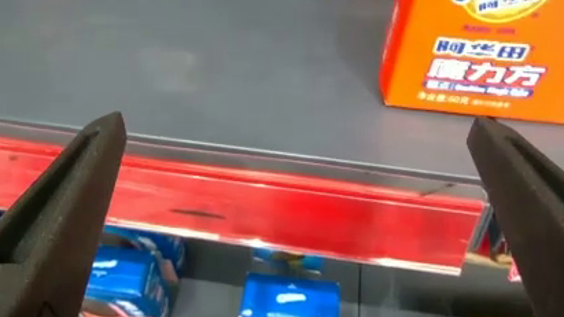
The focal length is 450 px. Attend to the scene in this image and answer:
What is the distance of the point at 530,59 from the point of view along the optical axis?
188 millimetres

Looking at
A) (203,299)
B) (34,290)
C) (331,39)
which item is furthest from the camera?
(203,299)

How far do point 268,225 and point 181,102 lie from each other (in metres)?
0.075

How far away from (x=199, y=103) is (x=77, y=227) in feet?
0.454

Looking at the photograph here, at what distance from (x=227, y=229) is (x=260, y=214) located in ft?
0.066

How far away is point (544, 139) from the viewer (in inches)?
8.27

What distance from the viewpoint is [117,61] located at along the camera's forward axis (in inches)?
9.53

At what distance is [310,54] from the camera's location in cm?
24.5

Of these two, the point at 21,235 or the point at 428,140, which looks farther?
the point at 428,140

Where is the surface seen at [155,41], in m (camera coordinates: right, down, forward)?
(-0.072, -0.067, 0.252)

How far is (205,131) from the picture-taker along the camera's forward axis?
0.212 m

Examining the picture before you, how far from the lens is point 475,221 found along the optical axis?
0.196 meters

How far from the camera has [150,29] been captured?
25.9 centimetres

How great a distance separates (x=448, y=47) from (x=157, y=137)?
0.135 m

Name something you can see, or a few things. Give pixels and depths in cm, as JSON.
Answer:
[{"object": "red shelf lip", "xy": [242, 183], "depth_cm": 20.0}]

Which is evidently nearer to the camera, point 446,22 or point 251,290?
point 446,22

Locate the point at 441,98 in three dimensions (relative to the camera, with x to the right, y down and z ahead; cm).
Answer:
(7.4, -2.8, 20.9)

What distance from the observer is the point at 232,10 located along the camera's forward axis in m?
0.269
